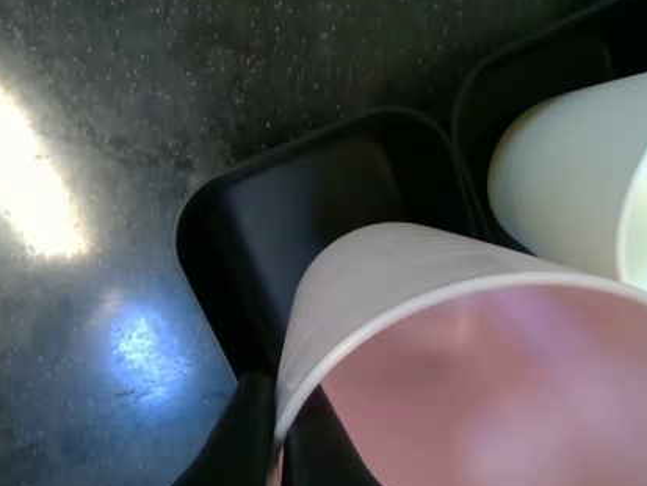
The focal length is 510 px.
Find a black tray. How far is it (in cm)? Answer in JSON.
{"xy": [367, 173], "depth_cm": 19.0}
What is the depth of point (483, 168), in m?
0.192
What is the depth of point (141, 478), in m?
0.211
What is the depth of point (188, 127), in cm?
18.3
